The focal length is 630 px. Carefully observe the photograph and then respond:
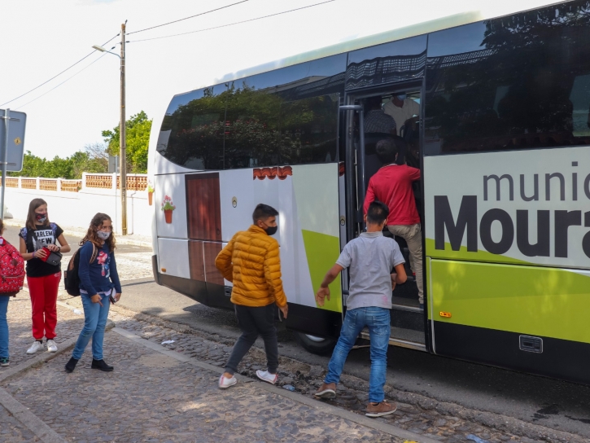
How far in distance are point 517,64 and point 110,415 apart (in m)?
4.32

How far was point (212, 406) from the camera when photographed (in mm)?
5337

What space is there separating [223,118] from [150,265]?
29.0 ft

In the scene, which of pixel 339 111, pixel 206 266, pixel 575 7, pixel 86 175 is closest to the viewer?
pixel 575 7

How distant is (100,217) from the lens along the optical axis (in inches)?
249

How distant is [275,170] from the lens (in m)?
7.10

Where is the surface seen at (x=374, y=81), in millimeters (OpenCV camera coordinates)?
(763, -1343, 6003)

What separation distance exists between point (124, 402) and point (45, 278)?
2157mm

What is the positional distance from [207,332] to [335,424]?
13.2 ft

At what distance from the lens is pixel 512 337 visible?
16.2 ft

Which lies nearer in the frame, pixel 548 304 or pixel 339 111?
pixel 548 304

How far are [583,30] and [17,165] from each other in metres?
7.20

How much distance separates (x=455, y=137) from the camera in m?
5.28

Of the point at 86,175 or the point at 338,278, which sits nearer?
the point at 338,278

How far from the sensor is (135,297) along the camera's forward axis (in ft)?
37.6

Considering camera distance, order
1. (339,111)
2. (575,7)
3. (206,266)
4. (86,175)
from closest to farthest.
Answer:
1. (575,7)
2. (339,111)
3. (206,266)
4. (86,175)

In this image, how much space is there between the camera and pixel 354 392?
5886 millimetres

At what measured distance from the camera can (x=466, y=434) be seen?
4728 mm

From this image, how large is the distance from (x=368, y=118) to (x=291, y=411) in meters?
3.03

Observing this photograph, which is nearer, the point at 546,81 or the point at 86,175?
the point at 546,81

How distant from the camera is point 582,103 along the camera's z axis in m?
4.49

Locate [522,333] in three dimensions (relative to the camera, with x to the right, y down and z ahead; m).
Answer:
(1.77, 0.87, 4.86)

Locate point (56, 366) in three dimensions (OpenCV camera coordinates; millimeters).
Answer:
(-2521, 1536, 6698)
